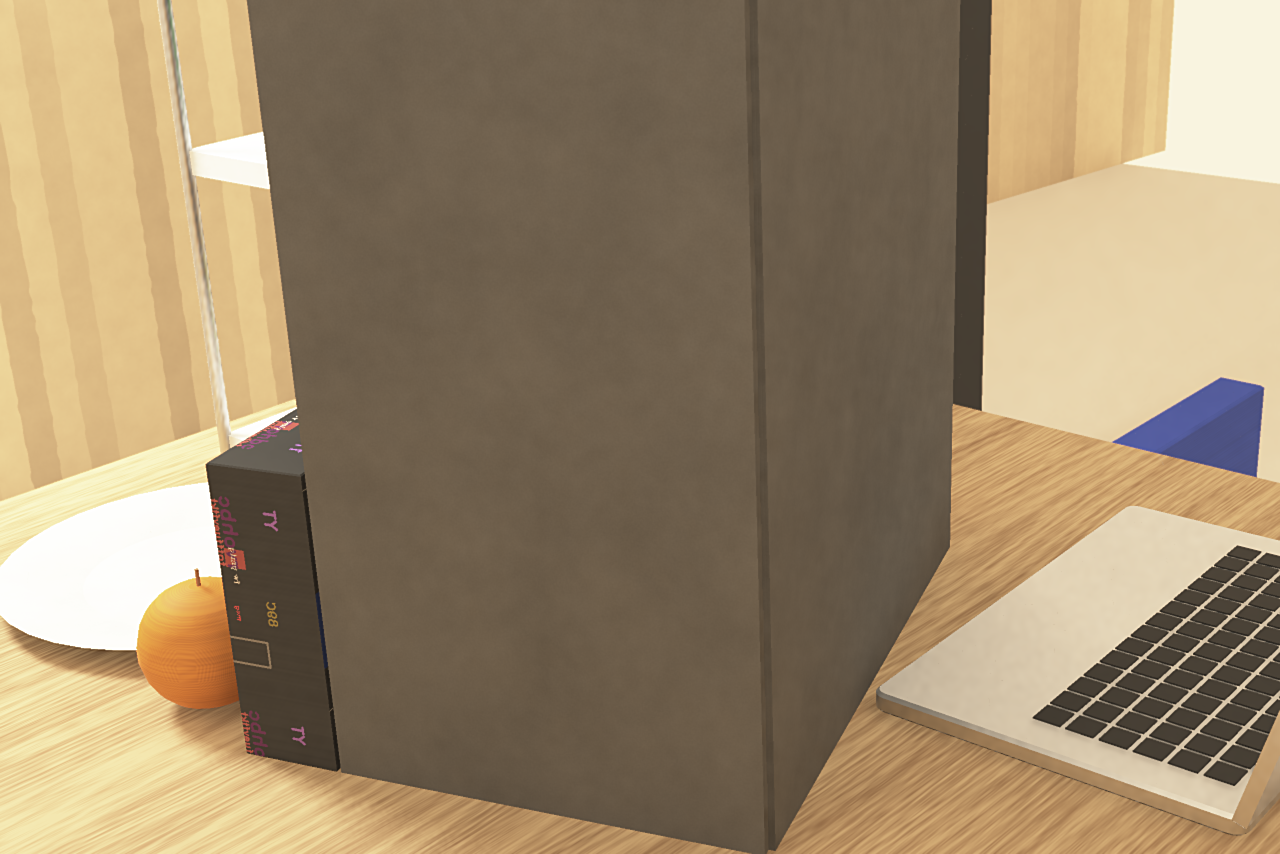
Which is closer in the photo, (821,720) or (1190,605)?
(821,720)

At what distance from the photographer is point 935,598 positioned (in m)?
1.106

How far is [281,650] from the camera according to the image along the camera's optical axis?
0.932 meters

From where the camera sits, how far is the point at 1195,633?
102.1 cm

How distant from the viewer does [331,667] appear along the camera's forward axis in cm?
92.4

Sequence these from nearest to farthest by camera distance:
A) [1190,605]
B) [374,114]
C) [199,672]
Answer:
[374,114] < [199,672] < [1190,605]

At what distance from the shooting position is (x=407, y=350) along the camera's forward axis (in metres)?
0.835

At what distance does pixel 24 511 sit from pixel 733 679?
2.257ft

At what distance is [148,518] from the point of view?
1.255 metres

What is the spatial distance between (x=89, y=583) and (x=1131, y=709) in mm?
667

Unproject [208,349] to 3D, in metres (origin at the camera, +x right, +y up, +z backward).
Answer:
(-0.329, 0.059, -1.354)

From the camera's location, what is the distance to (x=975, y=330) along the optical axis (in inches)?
119.90

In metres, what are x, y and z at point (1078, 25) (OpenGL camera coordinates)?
(1.348, 1.235, -5.457)

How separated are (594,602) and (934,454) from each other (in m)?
0.337

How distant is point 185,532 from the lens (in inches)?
48.98

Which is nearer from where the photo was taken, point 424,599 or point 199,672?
point 424,599

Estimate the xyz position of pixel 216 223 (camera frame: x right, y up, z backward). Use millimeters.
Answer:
(-881, 423, -3692)

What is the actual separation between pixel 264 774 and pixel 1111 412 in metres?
3.008

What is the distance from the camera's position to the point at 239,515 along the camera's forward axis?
0.911 m

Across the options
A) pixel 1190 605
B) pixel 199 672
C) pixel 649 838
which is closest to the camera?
pixel 649 838

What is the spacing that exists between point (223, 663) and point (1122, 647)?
19.92 inches

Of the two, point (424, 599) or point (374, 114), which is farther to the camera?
point (424, 599)

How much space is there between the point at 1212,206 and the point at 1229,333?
3.963 feet
